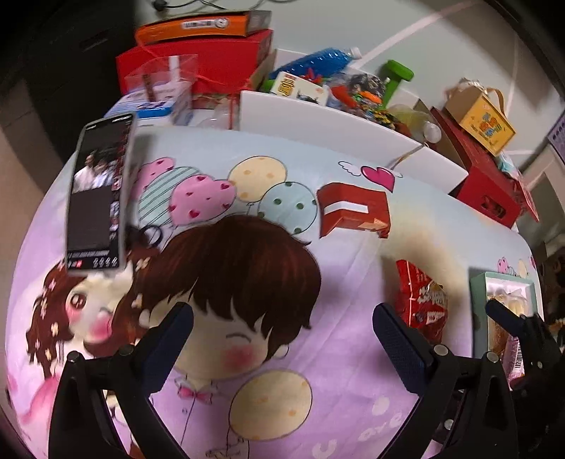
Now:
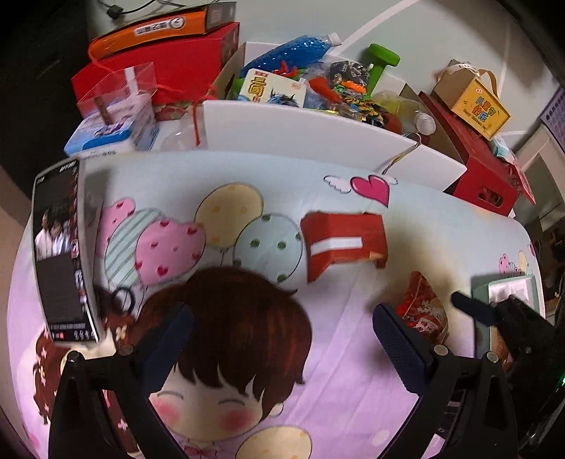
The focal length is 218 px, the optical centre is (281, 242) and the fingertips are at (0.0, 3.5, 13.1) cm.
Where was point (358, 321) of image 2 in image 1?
[363, 279]
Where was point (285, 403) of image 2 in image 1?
[290, 345]
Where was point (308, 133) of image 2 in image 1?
[327, 127]
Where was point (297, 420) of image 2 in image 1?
[300, 366]
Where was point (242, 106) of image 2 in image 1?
[274, 98]
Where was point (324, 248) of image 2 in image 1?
[335, 208]
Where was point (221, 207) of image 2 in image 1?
[251, 171]
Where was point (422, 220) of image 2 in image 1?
[423, 209]
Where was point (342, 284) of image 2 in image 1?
[349, 245]
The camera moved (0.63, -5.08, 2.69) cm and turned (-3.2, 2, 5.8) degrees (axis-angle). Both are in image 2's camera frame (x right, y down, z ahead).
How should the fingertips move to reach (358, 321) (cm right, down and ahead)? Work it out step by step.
Match in image 1: (363, 279)
Lens distortion: too large to triangulate
Depth ≈ 16.6 cm
Right of the camera ≈ 6.5 cm
Down from the camera ≈ 6.6 cm
From the fingertips = (right, down, depth) - fingertips = (6.5, 6.6, 16.6) - (0.0, 3.5, 13.1) = (6.5, 3.1, 3.5) cm
Would closing now pinch that exact spot? no
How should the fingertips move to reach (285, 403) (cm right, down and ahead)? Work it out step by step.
Match in image 1: (290, 345)
Lens distortion: too large to triangulate
Depth ≈ 13.0 cm
Right of the camera ≈ 0.3 cm
Down from the camera ≈ 12.0 cm
From the fingertips = (right, down, depth) - fingertips = (0.3, 12.0, 13.0) - (0.0, 3.5, 13.1) = (0.3, 8.5, -0.1) cm
Would closing now pinch that exact spot? no
